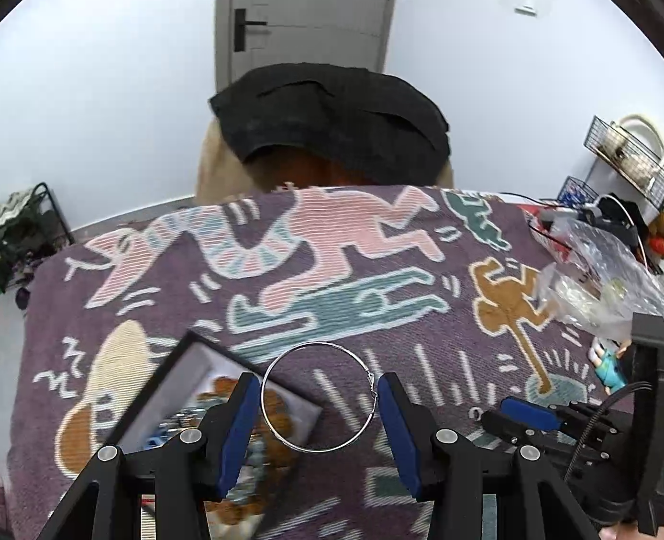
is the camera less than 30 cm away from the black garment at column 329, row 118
no
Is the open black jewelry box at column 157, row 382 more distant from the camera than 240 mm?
no
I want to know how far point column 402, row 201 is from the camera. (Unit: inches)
I'd estimate 15.0 in.
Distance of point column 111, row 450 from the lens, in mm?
About 54 mm.
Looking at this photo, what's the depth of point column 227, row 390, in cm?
Around 17.3 cm.
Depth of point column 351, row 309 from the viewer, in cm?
I'd say 27.8 cm.
